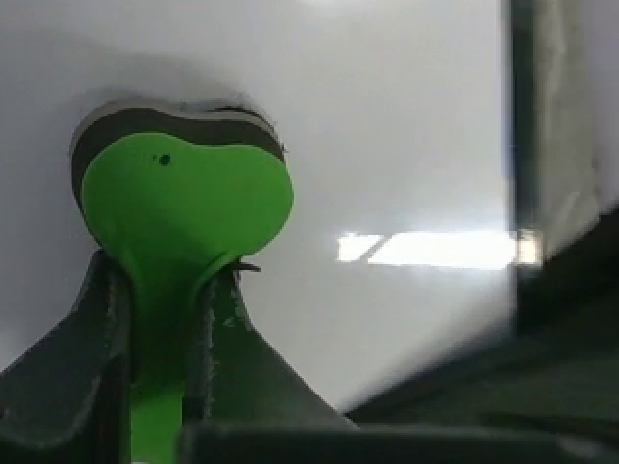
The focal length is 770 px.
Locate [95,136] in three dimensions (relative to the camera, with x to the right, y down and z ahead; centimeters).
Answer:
(-3.4, -1.5, 11.9)

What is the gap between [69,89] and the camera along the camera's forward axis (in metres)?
0.156

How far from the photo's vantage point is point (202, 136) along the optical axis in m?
0.120

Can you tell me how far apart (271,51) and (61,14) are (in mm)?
45

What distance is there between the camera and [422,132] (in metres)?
0.172

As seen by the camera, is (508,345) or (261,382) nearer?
(261,382)

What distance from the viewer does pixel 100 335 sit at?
9.8cm

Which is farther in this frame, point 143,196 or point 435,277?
point 435,277

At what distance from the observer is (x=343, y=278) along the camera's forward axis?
0.594 feet

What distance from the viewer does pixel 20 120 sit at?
0.157 m

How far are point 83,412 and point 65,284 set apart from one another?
0.341 feet

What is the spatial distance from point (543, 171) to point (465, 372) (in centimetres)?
4.8

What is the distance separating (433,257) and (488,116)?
0.113 ft

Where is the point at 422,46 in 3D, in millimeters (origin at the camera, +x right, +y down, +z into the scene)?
(24, -40, 165)

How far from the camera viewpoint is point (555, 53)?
17.0cm

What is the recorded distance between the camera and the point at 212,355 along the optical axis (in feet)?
0.306

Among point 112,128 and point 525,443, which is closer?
point 525,443

